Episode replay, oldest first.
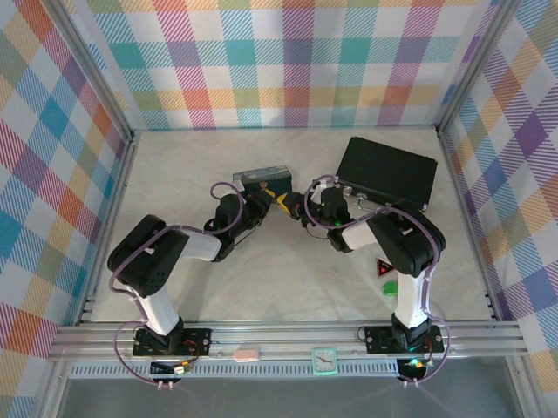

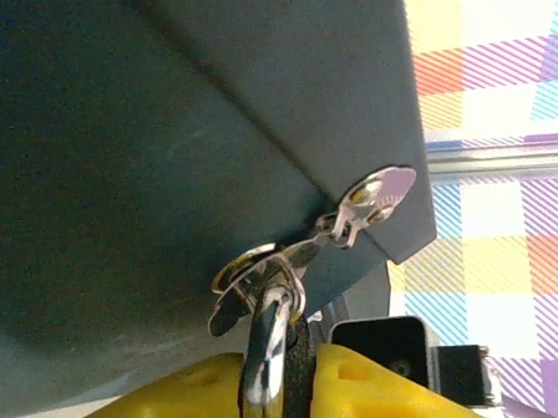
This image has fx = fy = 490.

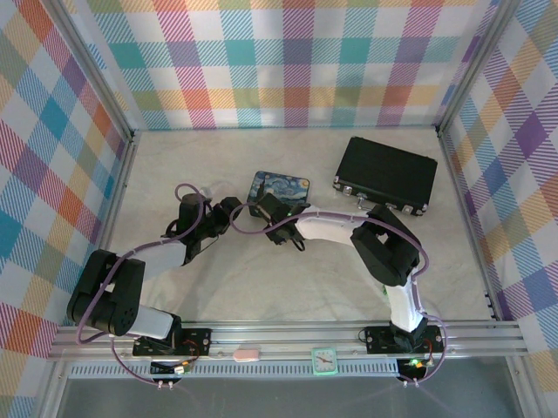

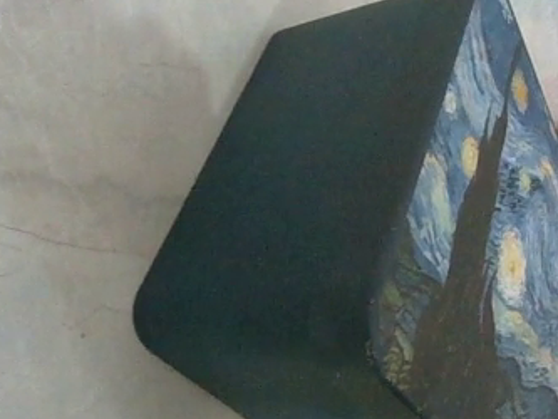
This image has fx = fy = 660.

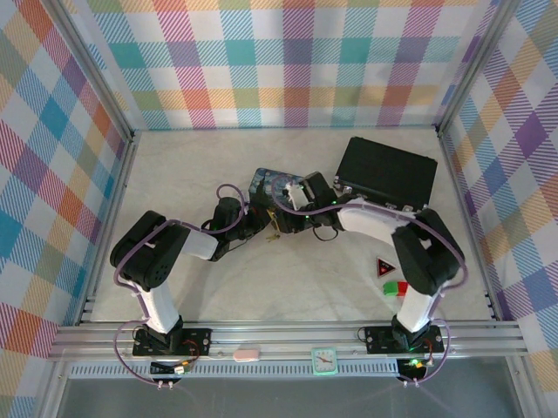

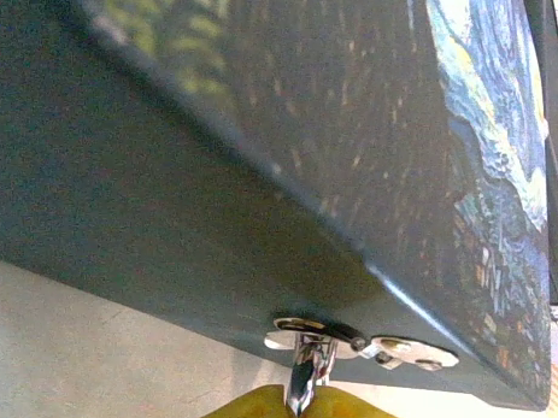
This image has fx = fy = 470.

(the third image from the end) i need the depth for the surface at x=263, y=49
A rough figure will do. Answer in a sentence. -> The surface at x=263, y=49 is at a depth of 226 mm.
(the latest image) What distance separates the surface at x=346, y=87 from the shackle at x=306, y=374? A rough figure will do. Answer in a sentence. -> The estimated distance from the shackle at x=306, y=374 to the surface at x=346, y=87 is 51 mm.
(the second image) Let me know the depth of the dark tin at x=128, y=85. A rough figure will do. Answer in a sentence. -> The z-distance from the camera to the dark tin at x=128, y=85 is 48 mm.
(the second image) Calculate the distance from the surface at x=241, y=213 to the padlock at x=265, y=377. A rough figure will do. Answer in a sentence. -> The distance of the surface at x=241, y=213 from the padlock at x=265, y=377 is about 25 mm.
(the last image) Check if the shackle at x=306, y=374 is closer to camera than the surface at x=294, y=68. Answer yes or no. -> no
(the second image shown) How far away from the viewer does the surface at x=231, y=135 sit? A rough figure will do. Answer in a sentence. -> The camera is separated from the surface at x=231, y=135 by 61 mm.
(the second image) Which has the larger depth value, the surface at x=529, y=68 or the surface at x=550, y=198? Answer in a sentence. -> Out of the surface at x=529, y=68 and the surface at x=550, y=198, the one further from the camera is the surface at x=550, y=198.
